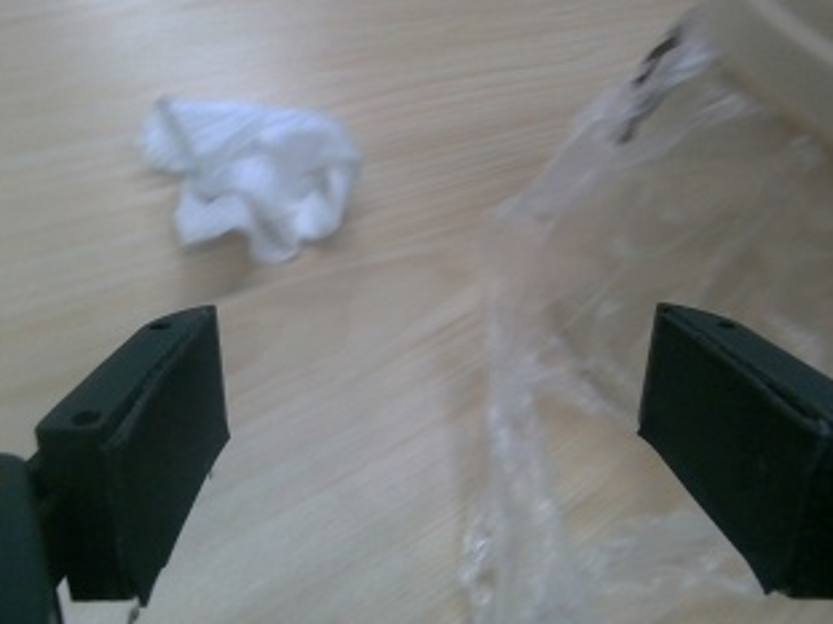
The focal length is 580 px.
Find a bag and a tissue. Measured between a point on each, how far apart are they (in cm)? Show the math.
Bag: at (598, 344), depth ≈ 21.6 cm
Tissue: at (255, 178), depth ≈ 22.1 cm
Gap in the image plane ≈ 14.3 cm
Depth gap = 22.1 − 21.6 = 0.5 cm
Total distance = √(gap in the image plane² + depth gap²) = √(14.3² + 0.5²) = 14.3 cm
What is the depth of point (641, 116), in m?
0.173
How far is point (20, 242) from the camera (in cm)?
21.8
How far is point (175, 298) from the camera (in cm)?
21.4
